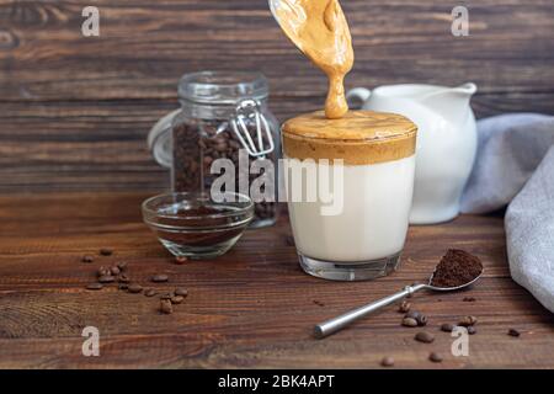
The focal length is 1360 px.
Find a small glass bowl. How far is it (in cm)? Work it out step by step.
Position in the image: (197, 222)
Opposite edges: (144, 222), (249, 222)
Apparent span = 249 − 144 = 105 px
True span ≈ 7.1 cm
Distance from the camera = focal length × true span ÷ apparent span = 1360 × 7.1 ÷ 105 = 92.0 cm
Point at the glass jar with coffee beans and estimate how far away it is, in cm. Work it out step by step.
Position in the image: (222, 138)
Opposite edges: (184, 75), (273, 222)
Apparent span = √((273 − 184)² + (222 − 75)²) = 172 px
True span ≈ 12.5 cm
Distance from the camera = focal length × true span ÷ apparent span = 1360 × 12.5 ÷ 172 = 98.8 cm
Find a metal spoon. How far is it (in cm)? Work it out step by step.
Position in the image: (379, 304)
Opposite edges: (314, 330), (481, 271)
Apparent span = √((481 − 314)² + (330 − 271)²) = 177 px
True span ≈ 10.5 cm
Distance from the camera = focal length × true span ÷ apparent span = 1360 × 10.5 ÷ 177 = 80.7 cm
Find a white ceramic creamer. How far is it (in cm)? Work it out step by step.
Position in the image: (432, 142)
Opposite edges: (414, 84), (456, 216)
Apparent span = √((456 − 414)² + (216 − 84)²) = 139 px
True span ≈ 10.0 cm
Distance from the camera = focal length × true span ÷ apparent span = 1360 × 10.0 ÷ 139 = 97.8 cm
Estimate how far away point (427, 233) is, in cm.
98.3
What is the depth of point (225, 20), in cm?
106.5
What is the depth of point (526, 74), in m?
1.085
